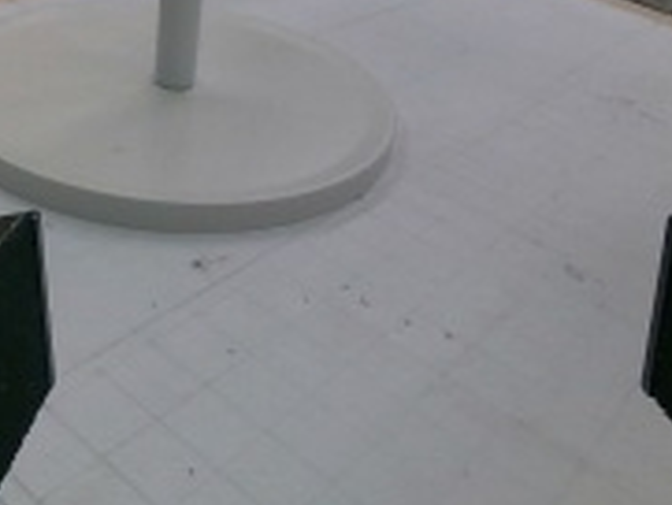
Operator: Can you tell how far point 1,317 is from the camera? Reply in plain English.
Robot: Looks like 8.6 cm.
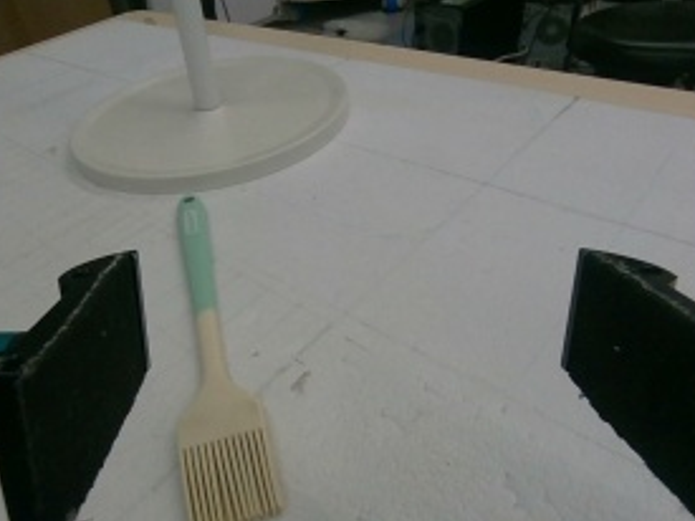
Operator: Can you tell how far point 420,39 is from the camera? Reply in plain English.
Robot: Looks like 173.2 cm.
